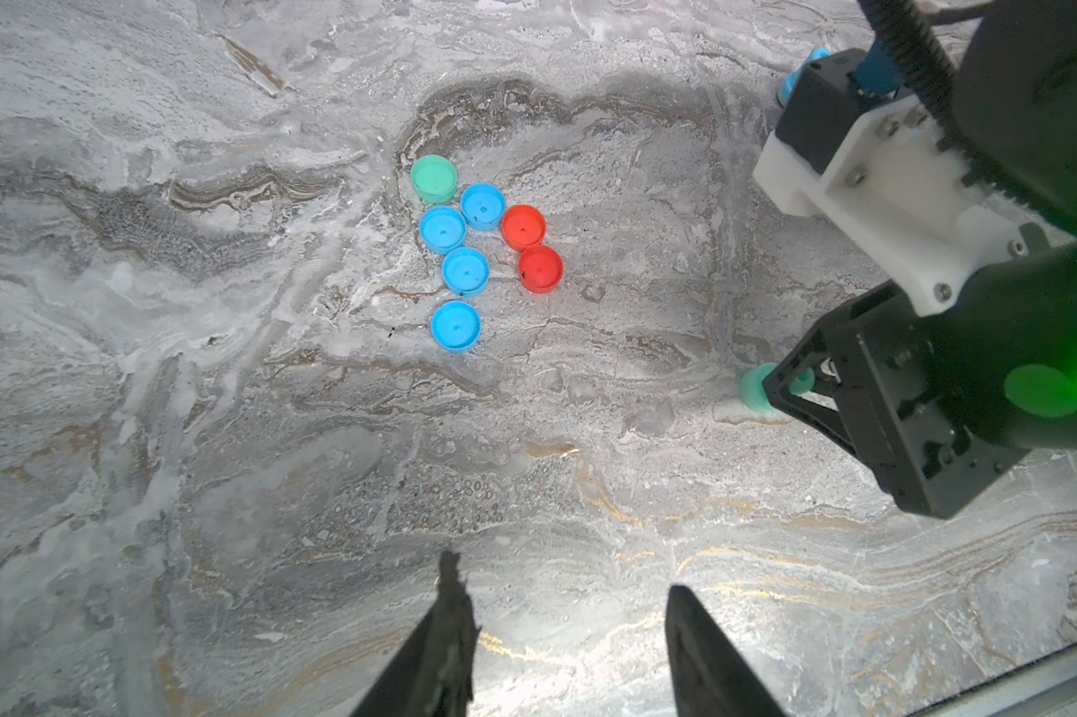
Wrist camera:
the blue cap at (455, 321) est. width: 2.7 cm
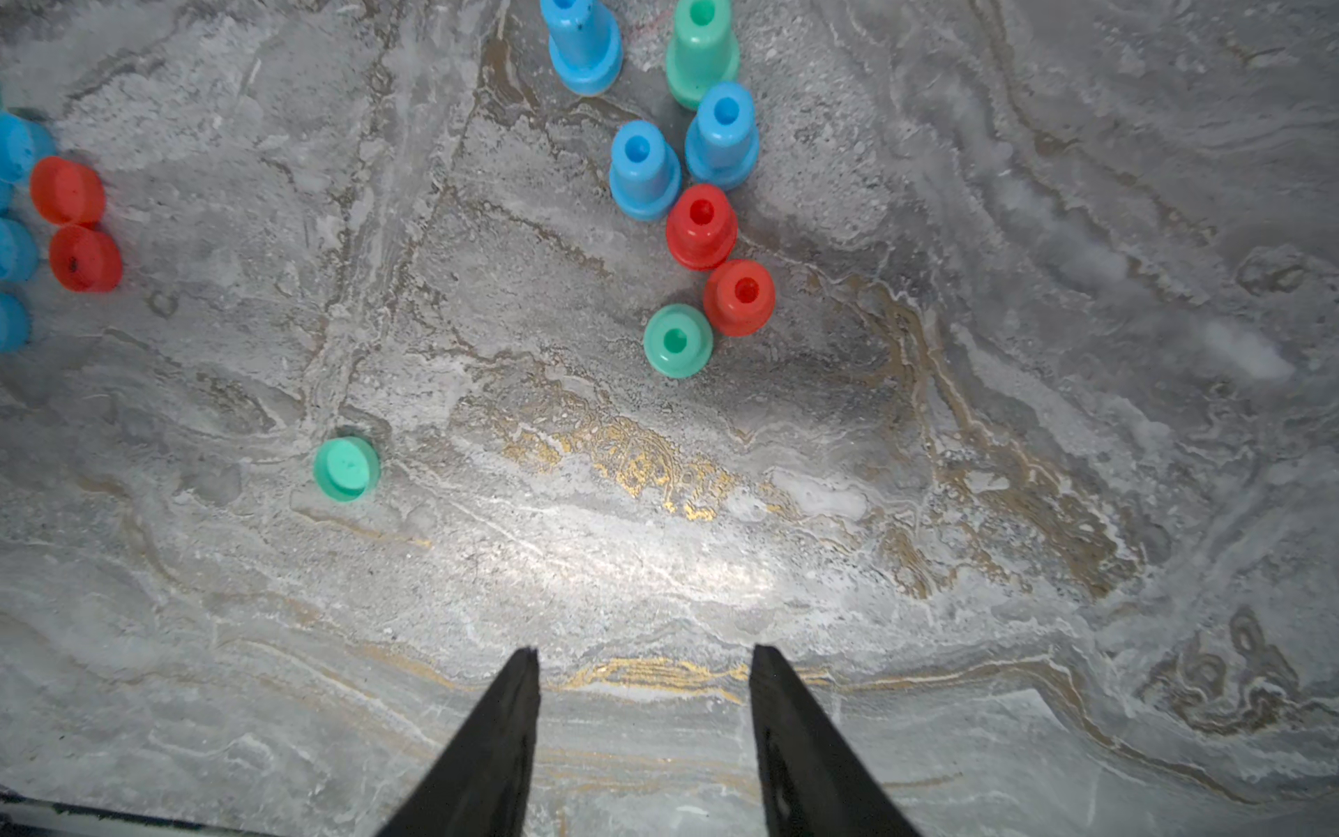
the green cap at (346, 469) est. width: 3.0 cm
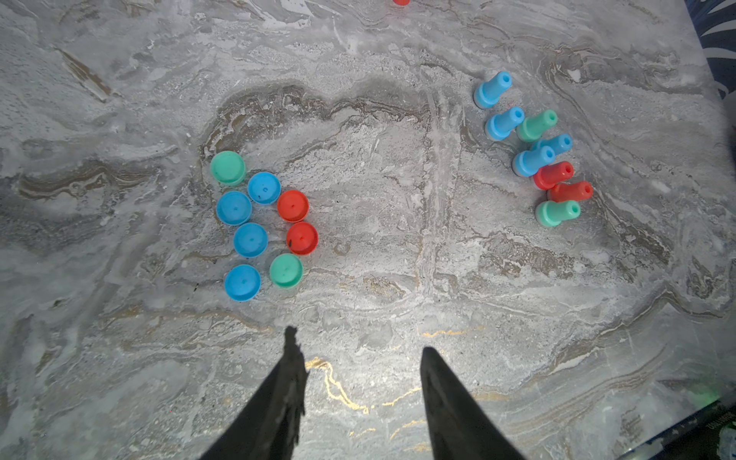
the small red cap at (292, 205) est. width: 2.6 cm
